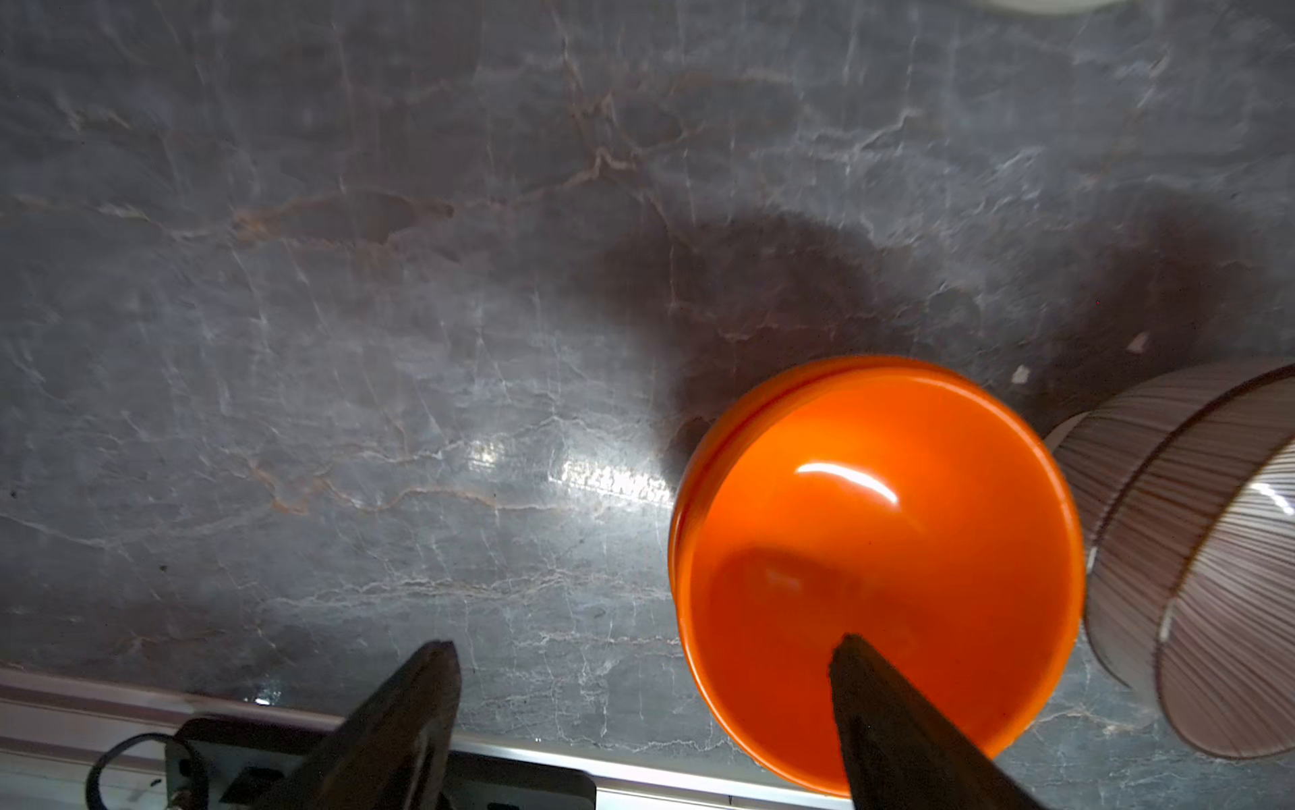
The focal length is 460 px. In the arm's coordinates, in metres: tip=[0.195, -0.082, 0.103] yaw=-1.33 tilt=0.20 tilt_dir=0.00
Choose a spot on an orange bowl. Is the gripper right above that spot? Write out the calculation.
Orange bowl: pixel (874, 510)
Spot straight below the gripper: (632, 465)
Gap right in the picture ≈ 0.085 m
Gap up in the picture ≈ -0.004 m
Picture right, in the arm's axes = (cos(yaw), sin(yaw)) = (cos(-1.33), sin(-1.33)) = (0.238, -0.971)
Picture up, in the arm's axes = (-sin(yaw), cos(yaw)) = (0.971, 0.238)
Move = gap right × picture right + gap up × picture up = 0.085 × (0.238, -0.971) + (-0.004) × (0.971, 0.238) = (0.016, -0.083) m
Goal = tip + move = (0.195, -0.082) + (0.016, -0.083) = (0.211, -0.165) m
Length of the move = √(0.016² + (-0.083)²) = 0.085 m
Lined up (within 0.02 m)? 0.085 ≥ 0.02, so no
